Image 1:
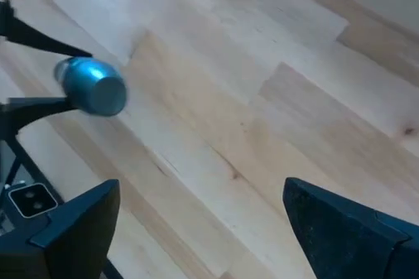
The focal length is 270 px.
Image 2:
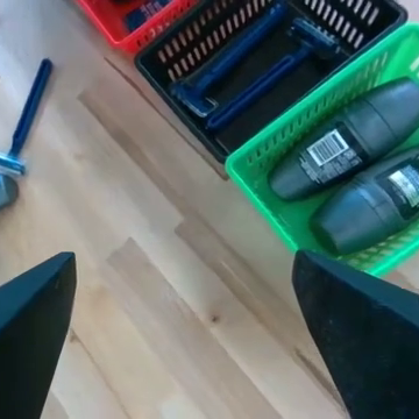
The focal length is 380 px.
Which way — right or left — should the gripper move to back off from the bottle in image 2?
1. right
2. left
2. left
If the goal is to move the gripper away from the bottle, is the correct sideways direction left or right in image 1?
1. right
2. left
1. right
